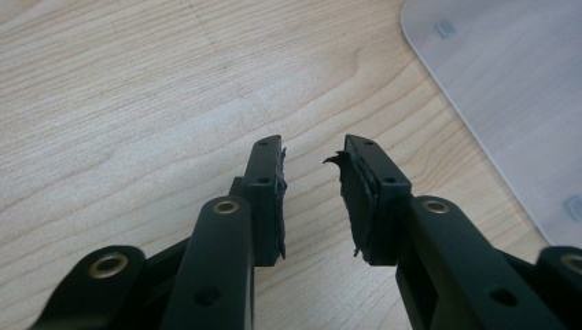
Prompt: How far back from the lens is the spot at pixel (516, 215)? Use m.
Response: ~0.150 meters

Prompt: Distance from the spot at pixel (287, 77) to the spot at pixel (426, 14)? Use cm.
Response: ~9.5 centimeters

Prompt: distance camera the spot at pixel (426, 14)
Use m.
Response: ~0.175 meters

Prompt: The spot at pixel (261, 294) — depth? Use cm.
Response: ~12.4 centimeters

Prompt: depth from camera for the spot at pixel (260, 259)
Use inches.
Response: ~3.3 inches

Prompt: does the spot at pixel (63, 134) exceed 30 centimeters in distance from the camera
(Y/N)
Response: N

